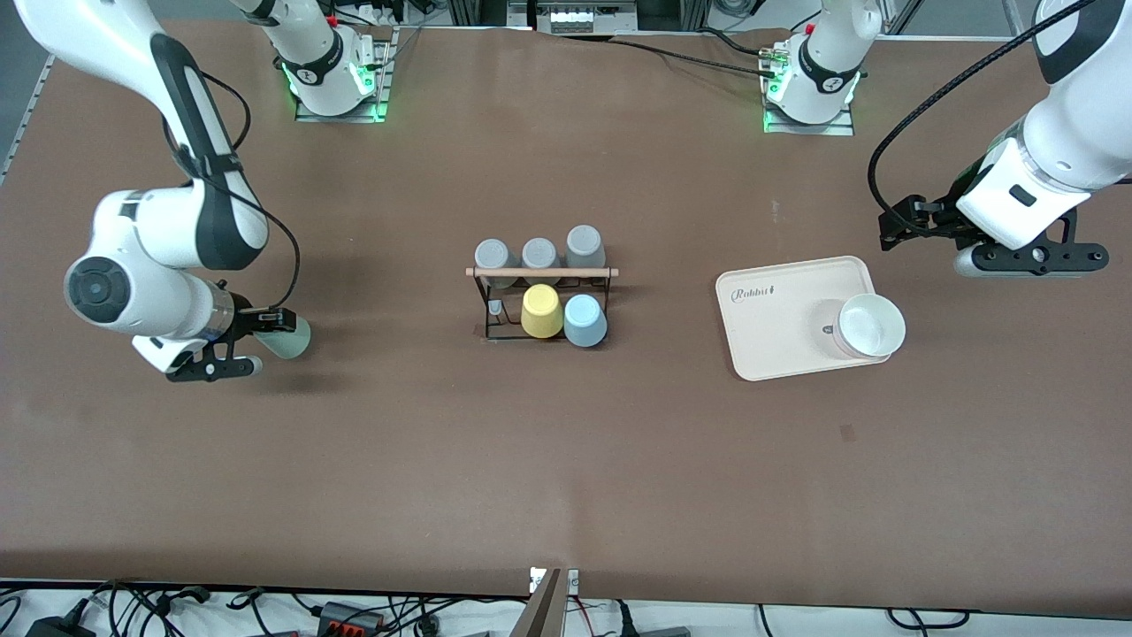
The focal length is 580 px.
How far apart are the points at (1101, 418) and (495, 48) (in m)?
1.421
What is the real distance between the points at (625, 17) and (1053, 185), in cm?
206.0
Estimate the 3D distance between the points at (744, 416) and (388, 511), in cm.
65.7
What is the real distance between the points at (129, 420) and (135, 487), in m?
0.125
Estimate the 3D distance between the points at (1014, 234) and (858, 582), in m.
0.712
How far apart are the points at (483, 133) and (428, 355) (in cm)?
50.6
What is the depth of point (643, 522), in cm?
99.8
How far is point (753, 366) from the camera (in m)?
1.084
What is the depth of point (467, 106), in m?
1.281
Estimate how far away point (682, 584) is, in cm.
96.8
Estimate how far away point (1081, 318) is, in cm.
112.1
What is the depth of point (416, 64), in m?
1.316
